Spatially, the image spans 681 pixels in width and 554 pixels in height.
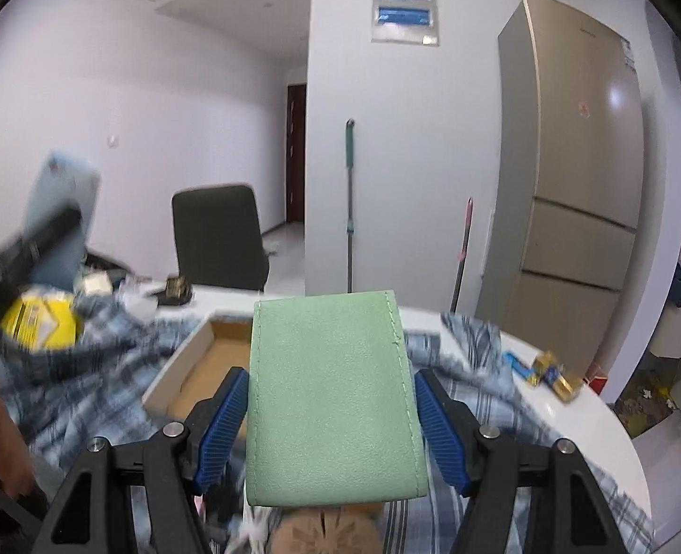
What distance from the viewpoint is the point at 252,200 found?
1.11 metres

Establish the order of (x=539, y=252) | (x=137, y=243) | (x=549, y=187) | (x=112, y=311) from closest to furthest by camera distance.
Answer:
(x=112, y=311), (x=549, y=187), (x=539, y=252), (x=137, y=243)

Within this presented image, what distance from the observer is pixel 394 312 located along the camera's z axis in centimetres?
13.4

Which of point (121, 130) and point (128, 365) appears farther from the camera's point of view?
point (121, 130)

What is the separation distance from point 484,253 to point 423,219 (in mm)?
365

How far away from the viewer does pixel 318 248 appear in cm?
154.0

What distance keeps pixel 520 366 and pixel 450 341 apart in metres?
0.12

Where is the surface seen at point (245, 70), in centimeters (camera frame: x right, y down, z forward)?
(-103.2, -237.1, 254.6)

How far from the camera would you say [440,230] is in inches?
53.46

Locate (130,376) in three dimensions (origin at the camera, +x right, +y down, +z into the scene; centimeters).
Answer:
(-27.9, 12.9, 29.4)

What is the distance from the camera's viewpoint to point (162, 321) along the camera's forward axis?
0.42 m

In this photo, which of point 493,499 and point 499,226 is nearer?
point 493,499

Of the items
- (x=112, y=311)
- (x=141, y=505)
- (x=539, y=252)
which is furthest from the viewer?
(x=539, y=252)

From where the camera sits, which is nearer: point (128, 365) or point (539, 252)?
point (128, 365)

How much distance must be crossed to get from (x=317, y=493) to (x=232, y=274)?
4.000 feet

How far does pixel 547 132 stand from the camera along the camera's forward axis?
26.19 inches

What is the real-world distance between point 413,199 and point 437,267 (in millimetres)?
364

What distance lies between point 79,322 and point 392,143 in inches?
53.27

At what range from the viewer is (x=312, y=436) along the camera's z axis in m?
0.10

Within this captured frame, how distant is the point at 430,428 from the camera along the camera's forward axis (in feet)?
0.29

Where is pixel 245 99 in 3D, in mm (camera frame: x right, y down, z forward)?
(-1044, -2035, 2707)

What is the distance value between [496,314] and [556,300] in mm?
283

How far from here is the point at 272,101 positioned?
3.33 meters
